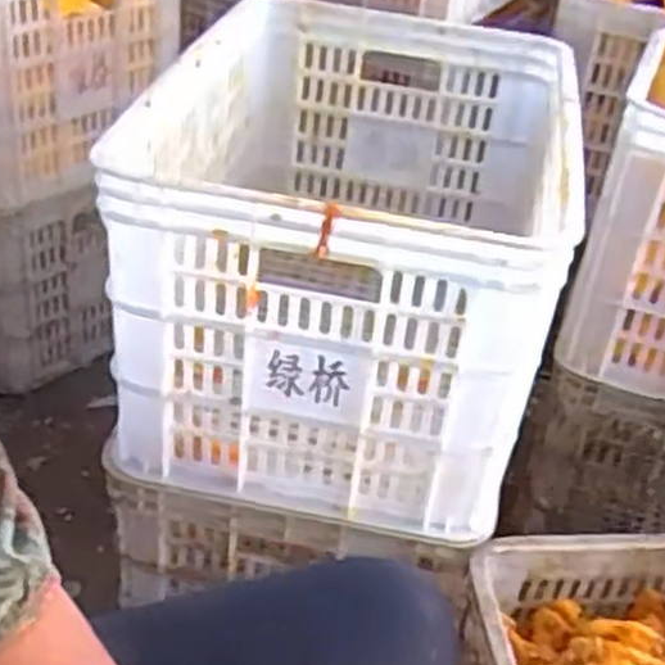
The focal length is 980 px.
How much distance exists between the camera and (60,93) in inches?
48.08

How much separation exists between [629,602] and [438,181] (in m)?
0.540

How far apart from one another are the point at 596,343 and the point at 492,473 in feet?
0.903

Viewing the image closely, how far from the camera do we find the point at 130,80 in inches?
51.08

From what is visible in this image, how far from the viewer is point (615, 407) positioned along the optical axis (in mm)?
1053

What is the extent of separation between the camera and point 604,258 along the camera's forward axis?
3.246 ft

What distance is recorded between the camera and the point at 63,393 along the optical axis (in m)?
1.411

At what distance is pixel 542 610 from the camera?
2.891 ft

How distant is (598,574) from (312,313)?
371 mm

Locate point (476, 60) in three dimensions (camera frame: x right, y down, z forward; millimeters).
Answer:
(158, -294, 1108)

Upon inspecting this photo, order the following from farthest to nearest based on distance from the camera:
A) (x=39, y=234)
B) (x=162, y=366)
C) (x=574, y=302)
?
(x=39, y=234) → (x=574, y=302) → (x=162, y=366)

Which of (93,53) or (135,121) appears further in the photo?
(93,53)

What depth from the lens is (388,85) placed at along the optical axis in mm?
1129

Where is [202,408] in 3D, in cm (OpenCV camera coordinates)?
(-10.8, 6.4, 81.4)

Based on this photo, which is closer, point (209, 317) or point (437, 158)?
point (209, 317)

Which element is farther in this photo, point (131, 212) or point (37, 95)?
point (37, 95)

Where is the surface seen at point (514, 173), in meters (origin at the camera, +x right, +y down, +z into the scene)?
(0.210, -0.181, 1.160)

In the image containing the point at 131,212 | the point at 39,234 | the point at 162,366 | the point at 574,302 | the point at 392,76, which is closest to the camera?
the point at 131,212

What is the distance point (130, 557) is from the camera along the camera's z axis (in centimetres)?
91.5

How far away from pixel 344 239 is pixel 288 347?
109 mm

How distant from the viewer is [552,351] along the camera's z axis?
105.0 cm

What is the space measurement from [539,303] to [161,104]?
13.95 inches

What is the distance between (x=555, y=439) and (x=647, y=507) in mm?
138
